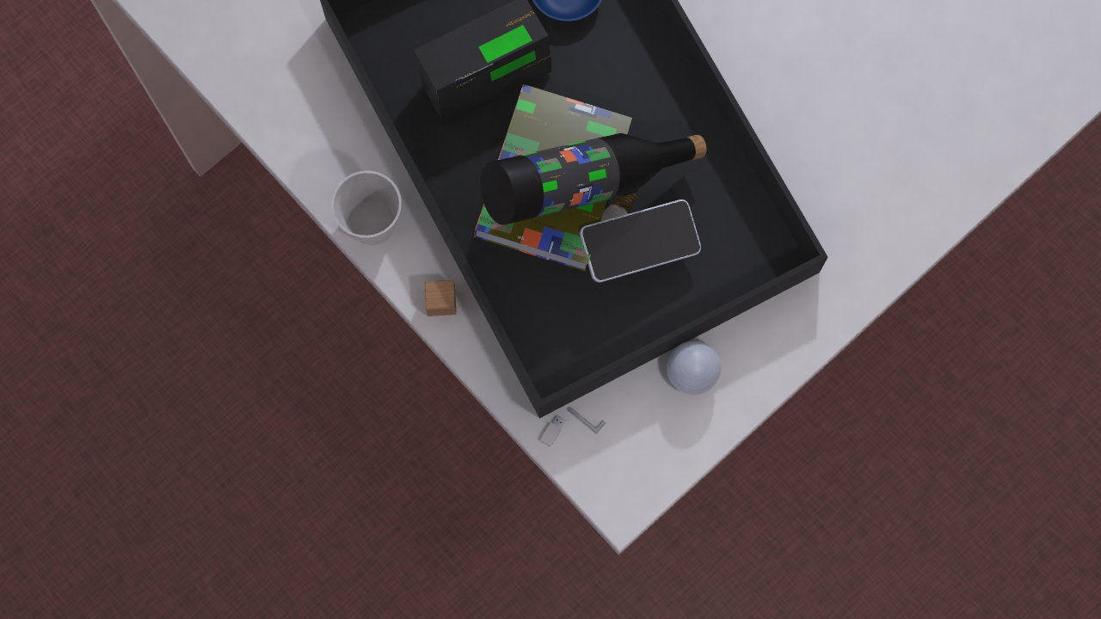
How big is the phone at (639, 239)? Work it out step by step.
Real size ≈ 14.3 cm
Opposite edges: (588, 255), (694, 224)
Size in the image = √((694 − 588)² + (255 − 224)²) = 110 px
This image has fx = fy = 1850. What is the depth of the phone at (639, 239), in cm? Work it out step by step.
Distance = focal length × real size / size in the image = 1850 × 14.3 / 110 = 240.5 cm
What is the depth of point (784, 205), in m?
2.313
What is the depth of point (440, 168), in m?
2.370
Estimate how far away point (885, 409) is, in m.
3.231
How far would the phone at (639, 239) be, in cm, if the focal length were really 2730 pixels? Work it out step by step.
Distance = focal length × real size / size in the image = 2730 × 14.3 / 110 = 354.9 cm
